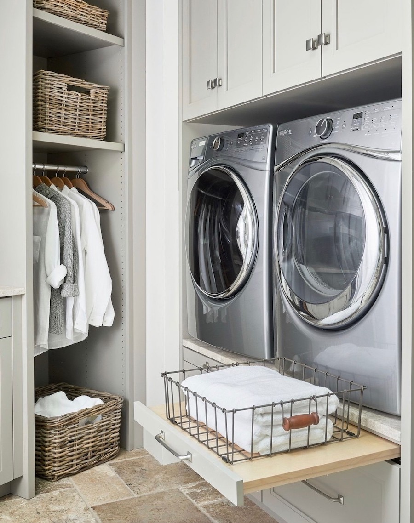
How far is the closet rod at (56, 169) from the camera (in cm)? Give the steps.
Opposite edges: (32, 167), (88, 171)
Actual size ~ 29.6 cm
Apparent size = sqrt((88 - 32)**2 + (171 - 167)**2) = 56 px
Focal length ~ 520 px
Depth = focal length * actual size / apparent size = 520 * 29.6 / 56 = 274.9 cm
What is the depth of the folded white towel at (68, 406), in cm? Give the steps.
Opposite edges: (35, 414), (96, 397)
Actual size ~ 31.8 cm
Apparent size = sqrt((96 - 35)**2 + (414 - 397)**2) = 63 px
Depth = focal length * actual size / apparent size = 520 * 31.8 / 63 = 262.5 cm
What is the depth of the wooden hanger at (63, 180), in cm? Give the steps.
Opposite edges: (62, 165), (62, 189)
Actual size ~ 12.7 cm
Apparent size = 189 - 165 = 24 px
Depth = focal length * actual size / apparent size = 520 * 12.7 / 24 = 275.2 cm
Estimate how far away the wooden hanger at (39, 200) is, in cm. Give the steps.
Opposite edges: (33, 192), (33, 207)
Actual size ~ 6.9 cm
Apparent size = 207 - 192 = 15 px
Depth = focal length * actual size / apparent size = 520 * 6.9 / 15 = 239.2 cm
